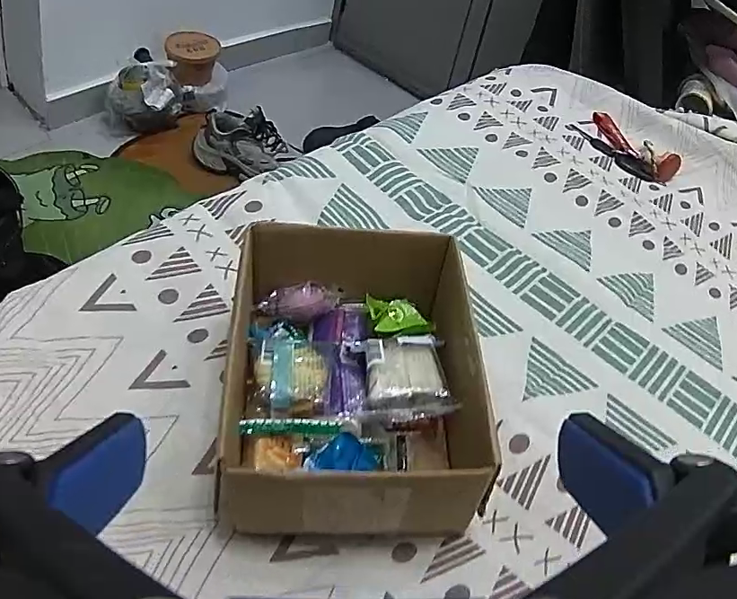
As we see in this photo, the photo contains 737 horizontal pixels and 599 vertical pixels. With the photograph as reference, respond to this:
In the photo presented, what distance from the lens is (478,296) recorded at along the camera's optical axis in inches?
23.47

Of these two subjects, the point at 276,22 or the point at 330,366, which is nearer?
the point at 330,366

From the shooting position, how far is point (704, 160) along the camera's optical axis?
0.824 meters

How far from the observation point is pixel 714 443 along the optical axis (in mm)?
504

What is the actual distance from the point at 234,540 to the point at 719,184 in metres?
0.749

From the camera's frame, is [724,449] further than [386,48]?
No

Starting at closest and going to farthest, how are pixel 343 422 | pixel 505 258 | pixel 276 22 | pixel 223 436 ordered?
pixel 223 436
pixel 343 422
pixel 505 258
pixel 276 22

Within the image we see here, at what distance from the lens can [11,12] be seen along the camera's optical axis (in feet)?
4.233

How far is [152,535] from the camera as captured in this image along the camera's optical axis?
38.7cm

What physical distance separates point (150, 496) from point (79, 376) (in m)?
0.112

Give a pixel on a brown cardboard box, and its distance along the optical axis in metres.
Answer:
(355, 381), 0.456 metres

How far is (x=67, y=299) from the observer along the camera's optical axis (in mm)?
500

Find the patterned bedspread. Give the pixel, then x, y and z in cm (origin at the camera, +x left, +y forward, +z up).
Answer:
(678,291), at (-32.0, 64.0, 0.5)

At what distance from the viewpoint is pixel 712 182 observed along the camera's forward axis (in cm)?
80.3

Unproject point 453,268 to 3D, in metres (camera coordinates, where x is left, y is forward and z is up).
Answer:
(-0.061, 0.475, 0.022)

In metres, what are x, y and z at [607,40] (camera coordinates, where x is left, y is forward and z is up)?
(-0.384, 0.964, 0.408)

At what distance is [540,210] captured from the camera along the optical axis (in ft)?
2.292

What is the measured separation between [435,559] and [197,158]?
3.781 feet

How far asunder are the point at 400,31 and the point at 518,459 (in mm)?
1545
